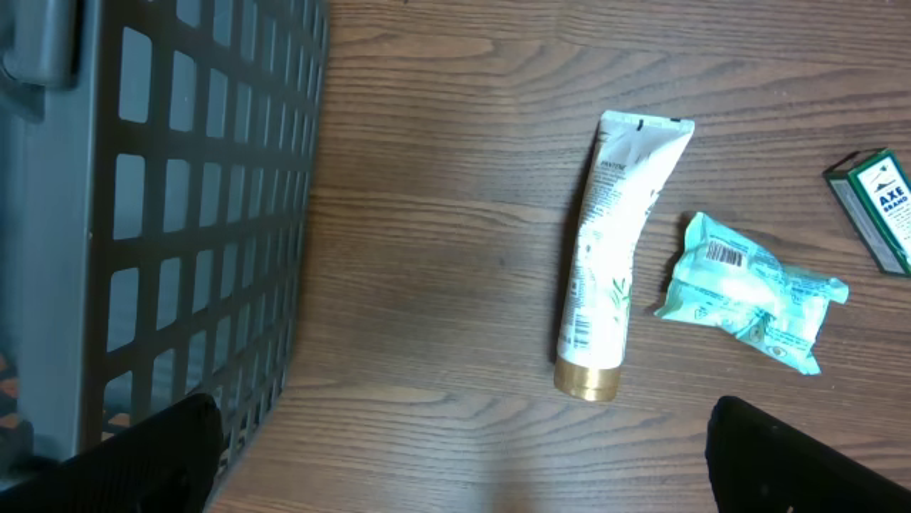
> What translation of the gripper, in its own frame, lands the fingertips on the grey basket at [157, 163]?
left by 9.8 centimeters, up by 3.4 centimeters, forward by 7.9 centimeters
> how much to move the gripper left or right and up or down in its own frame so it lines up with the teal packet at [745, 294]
right by 20.2 centimeters, down by 9.2 centimeters
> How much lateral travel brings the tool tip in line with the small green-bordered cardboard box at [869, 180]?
right by 28.8 centimeters
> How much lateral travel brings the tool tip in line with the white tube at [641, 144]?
right by 12.4 centimeters
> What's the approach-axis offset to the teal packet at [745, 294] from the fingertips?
approx. 20.8 centimeters
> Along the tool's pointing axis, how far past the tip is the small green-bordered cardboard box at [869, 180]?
approx. 24.1 centimeters
